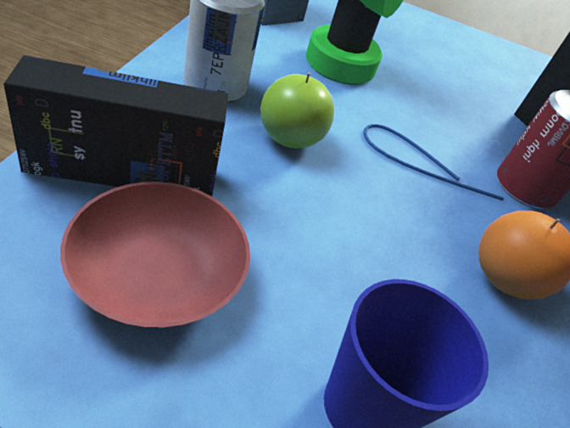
Prompt: depth from camera for the cup at <406, 357>
(in cm)
Response: The image puts the cup at <406, 357> at a depth of 34.1 cm.

Prompt: From the camera's viewpoint, is point <125, 194> closer in than point <472, 365>? (Y/N)
Response: N

Prompt: The bowl at <154, 254> closer than point <269, 69>? (Y/N)
Response: Y

